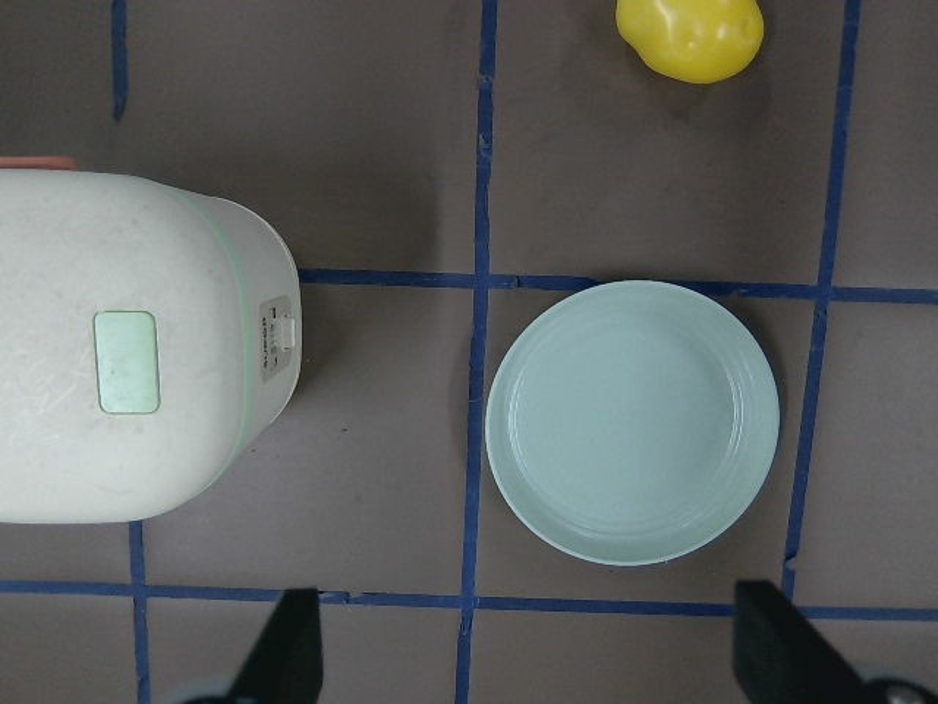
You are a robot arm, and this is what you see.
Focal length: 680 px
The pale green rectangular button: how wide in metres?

0.025

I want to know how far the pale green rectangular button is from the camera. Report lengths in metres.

0.292

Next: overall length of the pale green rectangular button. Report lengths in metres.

0.045

